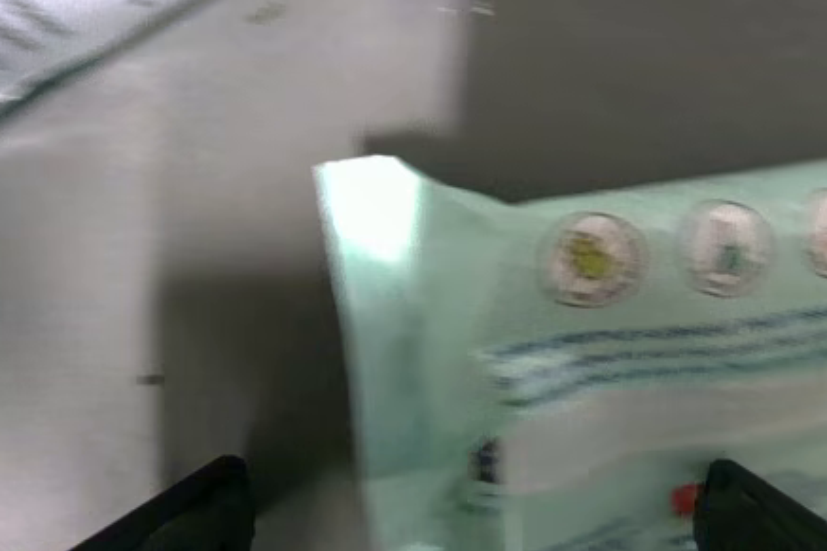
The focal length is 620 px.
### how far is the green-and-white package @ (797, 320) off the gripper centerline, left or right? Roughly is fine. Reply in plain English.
Just about 2 in to the right.

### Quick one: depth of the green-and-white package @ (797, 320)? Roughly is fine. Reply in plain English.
About 4 in from the camera.

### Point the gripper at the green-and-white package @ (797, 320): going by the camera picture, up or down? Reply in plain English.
Up.

